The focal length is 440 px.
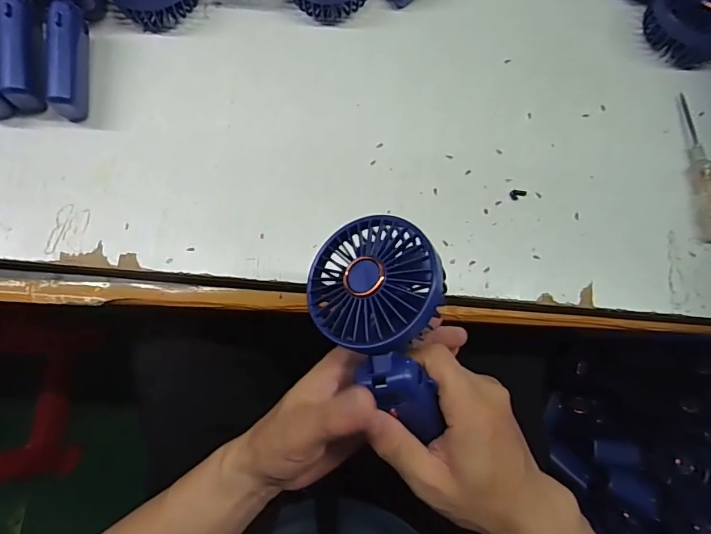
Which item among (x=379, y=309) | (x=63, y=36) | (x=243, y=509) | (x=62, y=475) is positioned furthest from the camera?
(x=62, y=475)

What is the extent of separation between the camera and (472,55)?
0.448 m

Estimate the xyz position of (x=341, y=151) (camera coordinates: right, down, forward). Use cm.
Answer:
(-1.4, -10.8, 41.8)

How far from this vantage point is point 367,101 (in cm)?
42.9

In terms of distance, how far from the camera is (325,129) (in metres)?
0.422

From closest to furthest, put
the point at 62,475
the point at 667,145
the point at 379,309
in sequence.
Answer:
the point at 379,309, the point at 667,145, the point at 62,475

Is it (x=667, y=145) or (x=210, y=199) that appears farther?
(x=667, y=145)

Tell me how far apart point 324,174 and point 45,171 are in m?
0.258

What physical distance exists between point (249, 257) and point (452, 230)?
7.23 inches

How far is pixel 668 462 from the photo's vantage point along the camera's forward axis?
2.450 feet

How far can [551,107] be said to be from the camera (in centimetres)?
44.1

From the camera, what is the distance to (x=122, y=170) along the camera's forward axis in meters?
0.396

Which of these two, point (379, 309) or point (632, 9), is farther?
point (632, 9)

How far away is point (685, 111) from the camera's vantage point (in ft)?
1.470

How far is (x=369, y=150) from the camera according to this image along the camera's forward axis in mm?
419

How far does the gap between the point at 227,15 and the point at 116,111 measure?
150mm

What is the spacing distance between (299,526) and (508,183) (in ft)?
1.252

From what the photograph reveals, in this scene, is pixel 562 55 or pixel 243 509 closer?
pixel 243 509

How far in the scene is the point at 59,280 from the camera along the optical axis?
1.302ft

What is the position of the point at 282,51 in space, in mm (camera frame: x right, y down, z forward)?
(-74, -216, 441)

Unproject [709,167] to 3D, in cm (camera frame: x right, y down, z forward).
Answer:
(31.9, -9.0, 42.1)

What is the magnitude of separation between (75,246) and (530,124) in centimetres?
43.5

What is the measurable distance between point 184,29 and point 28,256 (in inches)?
10.40
